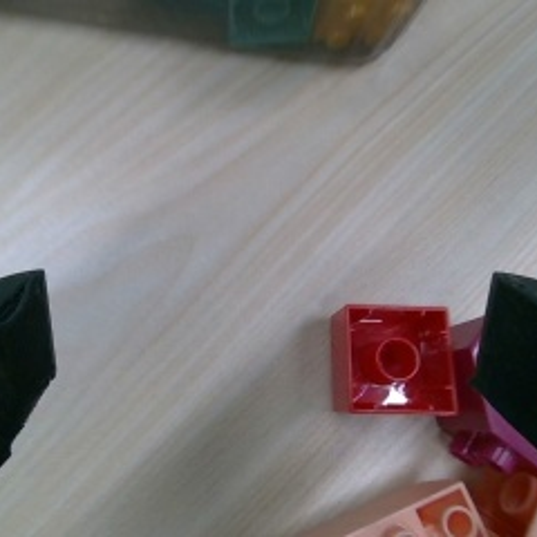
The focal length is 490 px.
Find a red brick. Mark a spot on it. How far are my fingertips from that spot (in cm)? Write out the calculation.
Where the fingertips would meet: pixel (262, 300), depth ≈ 11.4 cm
Red brick: pixel (399, 361), depth ≈ 14.4 cm
Forward = object depth - fingertip depth = 14.4 - 11.4 = 3.0 cm
Right of the fingertips ≈ 4.3 cm
Down from the fingertips ≈ 2.0 cm
Total distance = sqrt(forward^2 + right^2 + down^2) = sqrt(3.0^2 + 4.3^2 + 2.0^2) = 5.6 cm
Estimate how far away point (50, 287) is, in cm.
16.9
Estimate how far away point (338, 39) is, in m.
0.180
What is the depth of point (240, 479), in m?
0.153
